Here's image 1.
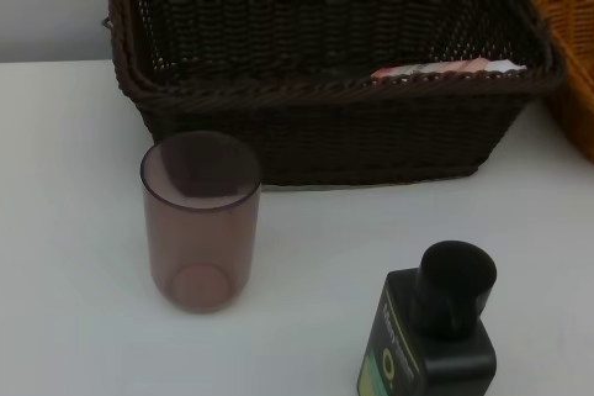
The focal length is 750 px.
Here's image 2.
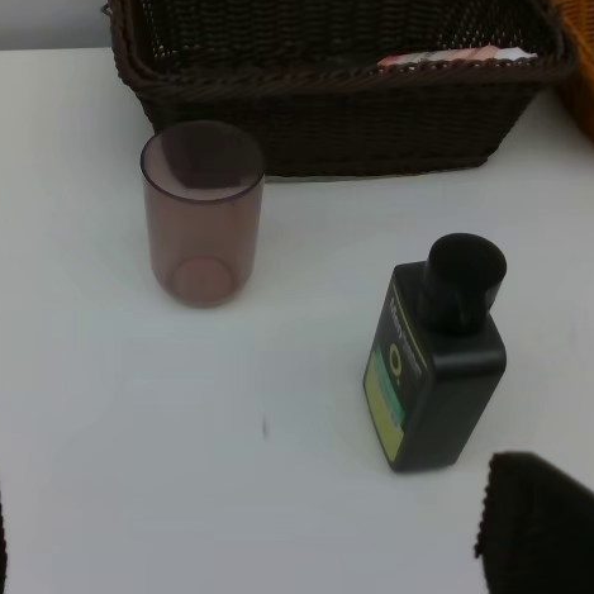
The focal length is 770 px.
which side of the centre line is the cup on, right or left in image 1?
left
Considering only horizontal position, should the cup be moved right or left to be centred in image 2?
right
